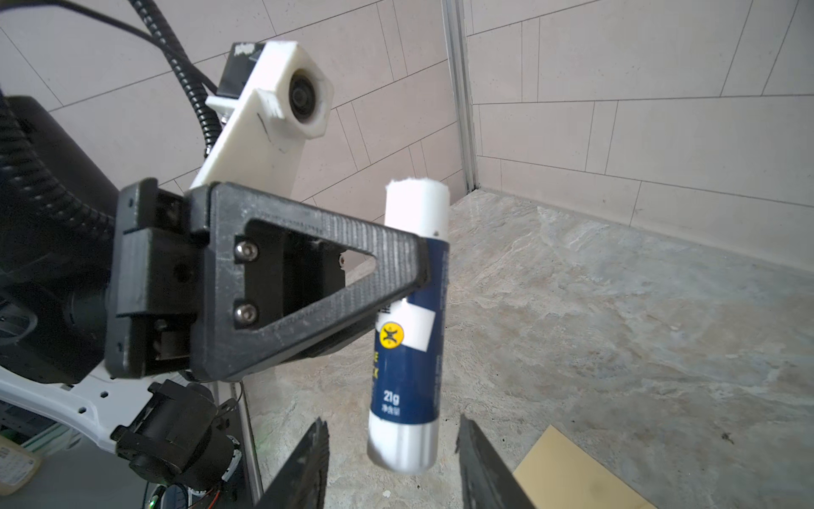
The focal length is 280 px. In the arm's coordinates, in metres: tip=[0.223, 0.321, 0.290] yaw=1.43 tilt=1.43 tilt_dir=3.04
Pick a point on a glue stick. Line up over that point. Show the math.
Glue stick: at (409, 335)
Going straight down, the gripper lands at: (388, 438)
Error right in the picture ≈ 0.014 m
Error up in the picture ≈ 0.018 m
Picture right, in the arm's axes = (cos(yaw), sin(yaw)) = (cos(1.43), sin(1.43)) = (0.140, 0.990)
Picture up, in the arm's axes = (-sin(yaw), cos(yaw)) = (-0.990, 0.140)
Move = error right * picture right + error up * picture up = 0.014 * (0.140, 0.990) + 0.018 * (-0.990, 0.140) = (-0.016, 0.016) m
New position = tip + move = (0.223, 0.321) + (-0.016, 0.016) = (0.207, 0.337) m
Length of the move = sqrt((-0.016)^2 + 0.016^2) = 0.023 m
Lined up before the move (within 0.02 m)? 0.023 >= 0.02, so no
